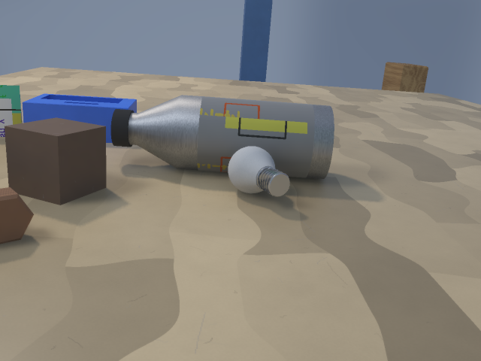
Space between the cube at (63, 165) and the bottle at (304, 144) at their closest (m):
0.041
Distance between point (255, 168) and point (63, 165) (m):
0.123
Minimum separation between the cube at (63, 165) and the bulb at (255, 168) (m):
0.085
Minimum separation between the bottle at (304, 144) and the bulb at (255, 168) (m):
0.007
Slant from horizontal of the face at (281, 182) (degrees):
90
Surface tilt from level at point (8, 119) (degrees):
90
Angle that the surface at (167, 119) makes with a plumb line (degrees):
27
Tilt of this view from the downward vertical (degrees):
73
